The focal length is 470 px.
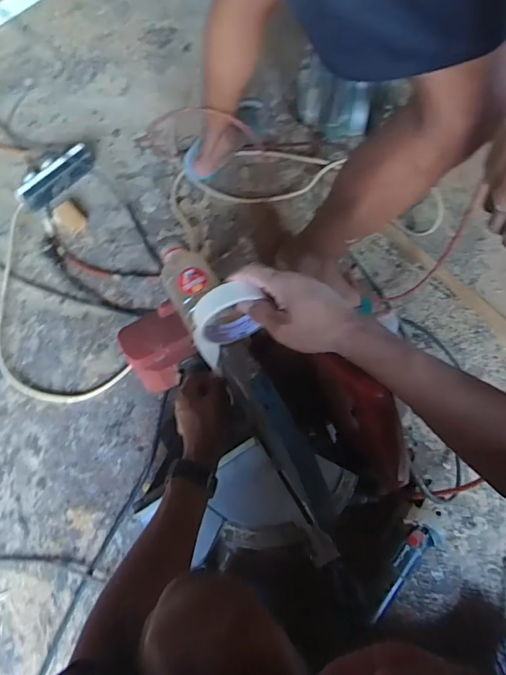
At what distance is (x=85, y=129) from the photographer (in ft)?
3.756

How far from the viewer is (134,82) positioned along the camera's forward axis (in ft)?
3.941

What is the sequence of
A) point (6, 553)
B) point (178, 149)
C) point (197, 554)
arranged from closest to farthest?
point (197, 554) < point (6, 553) < point (178, 149)

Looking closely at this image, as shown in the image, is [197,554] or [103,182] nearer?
[197,554]

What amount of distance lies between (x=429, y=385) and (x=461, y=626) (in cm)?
51.7

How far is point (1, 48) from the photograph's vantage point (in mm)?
1249

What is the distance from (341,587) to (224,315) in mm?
424

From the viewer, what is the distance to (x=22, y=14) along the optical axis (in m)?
1.275

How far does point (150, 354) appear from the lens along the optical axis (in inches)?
24.73

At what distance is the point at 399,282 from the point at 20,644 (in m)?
0.907

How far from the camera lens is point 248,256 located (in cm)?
98.5

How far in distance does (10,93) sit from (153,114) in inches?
14.88

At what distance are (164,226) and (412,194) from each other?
60.3 centimetres

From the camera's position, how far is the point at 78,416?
2.841ft

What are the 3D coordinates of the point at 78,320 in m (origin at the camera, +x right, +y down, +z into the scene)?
(-0.353, -0.034, 0.950)

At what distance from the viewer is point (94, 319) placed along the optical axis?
0.948 metres

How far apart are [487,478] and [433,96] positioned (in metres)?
0.376

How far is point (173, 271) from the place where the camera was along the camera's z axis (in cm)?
60.1

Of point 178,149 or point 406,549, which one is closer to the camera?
point 406,549

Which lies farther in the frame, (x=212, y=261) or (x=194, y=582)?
(x=212, y=261)

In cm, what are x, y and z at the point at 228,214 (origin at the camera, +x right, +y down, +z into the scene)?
(-5.5, -27.1, 103.1)

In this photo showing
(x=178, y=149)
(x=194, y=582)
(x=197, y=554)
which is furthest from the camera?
(x=178, y=149)

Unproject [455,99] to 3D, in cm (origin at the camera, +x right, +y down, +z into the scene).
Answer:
(20.4, -23.9, 47.2)
